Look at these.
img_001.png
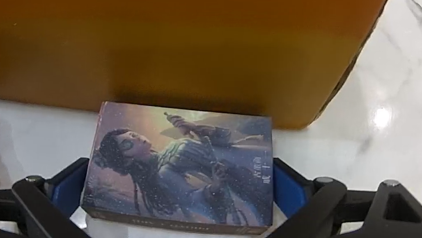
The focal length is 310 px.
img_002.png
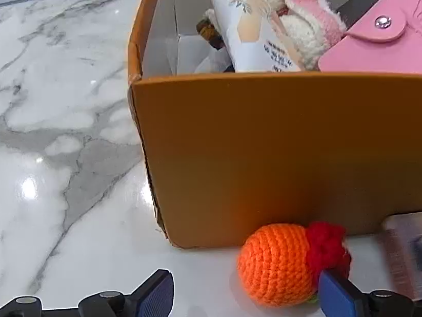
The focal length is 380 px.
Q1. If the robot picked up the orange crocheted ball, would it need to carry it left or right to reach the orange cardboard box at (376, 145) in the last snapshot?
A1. right

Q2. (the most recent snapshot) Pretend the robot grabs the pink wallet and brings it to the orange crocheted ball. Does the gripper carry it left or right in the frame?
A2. left

